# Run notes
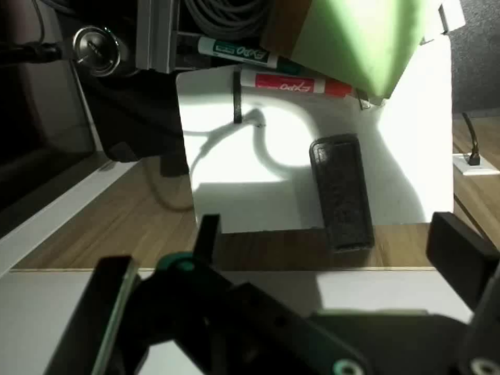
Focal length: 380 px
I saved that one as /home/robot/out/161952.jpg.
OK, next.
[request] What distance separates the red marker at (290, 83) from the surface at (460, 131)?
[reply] 0.994 m.
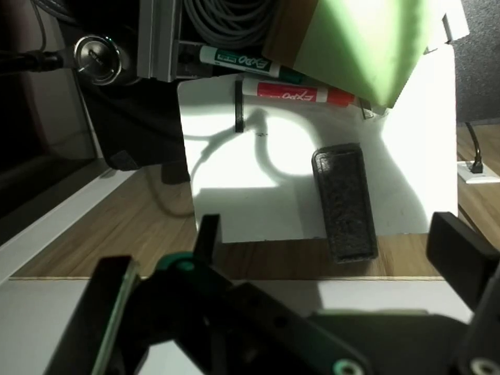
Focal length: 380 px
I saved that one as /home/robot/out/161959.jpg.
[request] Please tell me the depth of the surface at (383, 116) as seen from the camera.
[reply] 0.406 m.
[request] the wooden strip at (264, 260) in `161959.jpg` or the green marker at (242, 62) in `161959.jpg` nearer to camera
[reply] The green marker.
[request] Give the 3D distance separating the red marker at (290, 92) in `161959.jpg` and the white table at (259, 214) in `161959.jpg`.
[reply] 0.148 m.
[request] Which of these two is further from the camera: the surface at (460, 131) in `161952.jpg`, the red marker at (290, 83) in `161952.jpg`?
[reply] The surface at (460, 131) in `161952.jpg`.
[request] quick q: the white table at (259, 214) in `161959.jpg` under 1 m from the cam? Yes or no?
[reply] Yes.
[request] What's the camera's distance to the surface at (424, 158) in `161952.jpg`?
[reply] 0.408 m.
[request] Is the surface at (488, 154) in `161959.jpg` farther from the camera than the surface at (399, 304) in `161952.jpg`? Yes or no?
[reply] Yes.
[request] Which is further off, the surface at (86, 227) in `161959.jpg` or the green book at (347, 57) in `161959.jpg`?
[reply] The surface at (86, 227) in `161959.jpg`.
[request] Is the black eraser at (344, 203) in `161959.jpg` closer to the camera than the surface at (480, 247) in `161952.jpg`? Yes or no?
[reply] No.
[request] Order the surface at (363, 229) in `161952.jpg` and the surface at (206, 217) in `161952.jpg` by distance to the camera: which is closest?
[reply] The surface at (206, 217) in `161952.jpg`.
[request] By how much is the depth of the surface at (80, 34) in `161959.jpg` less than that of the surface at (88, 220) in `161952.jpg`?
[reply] 0.504 m.
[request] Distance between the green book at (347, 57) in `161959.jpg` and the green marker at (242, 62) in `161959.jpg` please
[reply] 0.111 m.
